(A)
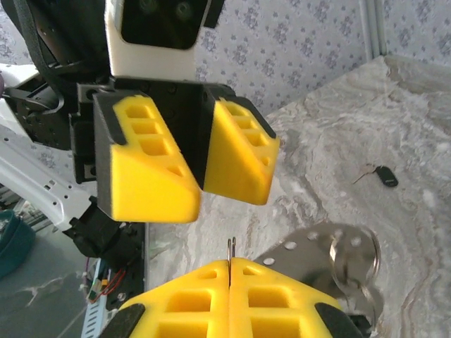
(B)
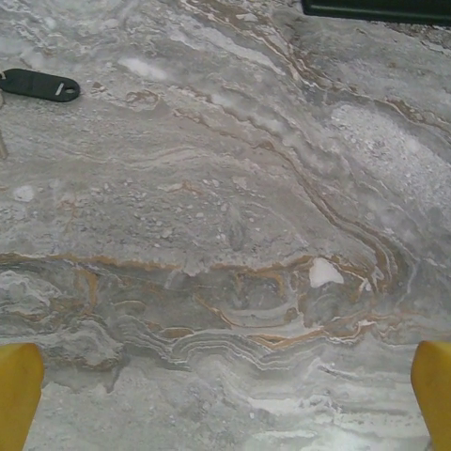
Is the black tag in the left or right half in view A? Right.
